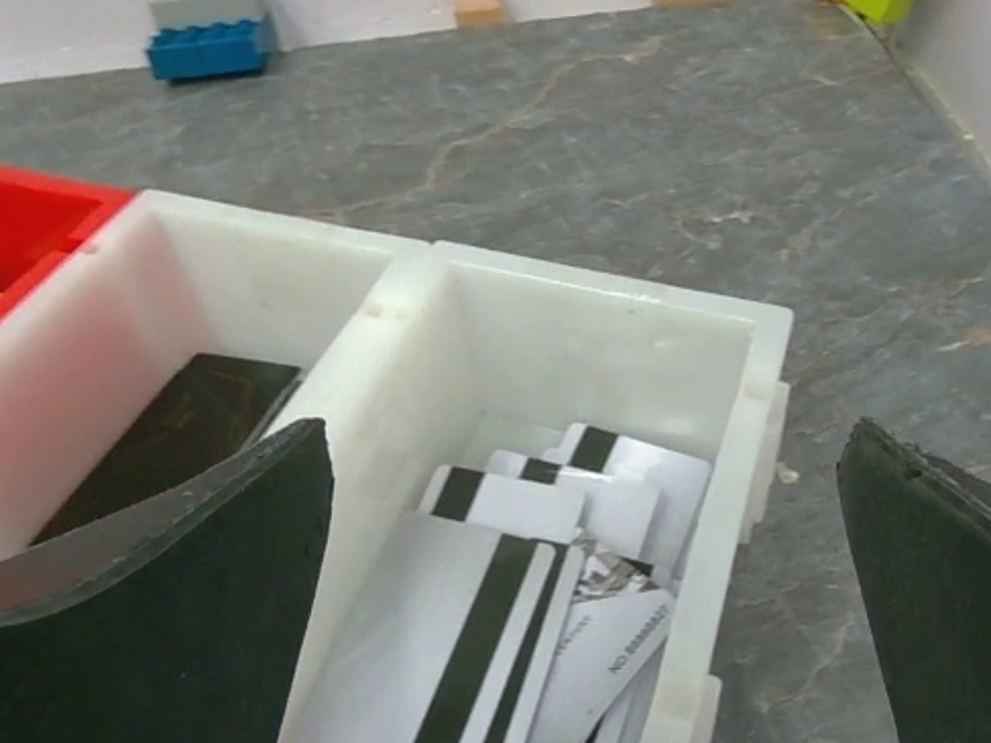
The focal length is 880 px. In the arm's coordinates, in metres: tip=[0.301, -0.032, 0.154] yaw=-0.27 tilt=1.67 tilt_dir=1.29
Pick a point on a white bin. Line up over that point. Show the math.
White bin: pixel (200, 273)
Spot straight below the gripper: (609, 732)
Offset right in the picture ≈ -0.150 m
Offset up in the picture ≈ 0.157 m
Picture right, in the arm's axes = (cos(yaw), sin(yaw)) = (cos(-0.27), sin(-0.27)) = (0.964, -0.267)
Picture up, in the arm's axes = (-sin(yaw), cos(yaw)) = (0.267, 0.964)
Move = offset right * picture right + offset up * picture up = -0.150 * (0.964, -0.267) + 0.157 * (0.267, 0.964) = (-0.103, 0.191) m
Target = tip + move = (0.301, -0.032) + (-0.103, 0.191) = (0.198, 0.159) m
Length of the move = sqrt((-0.103)^2 + 0.191^2) = 0.217 m
Lined up before moving (within 0.02 m)? 0.217 >= 0.02, so no
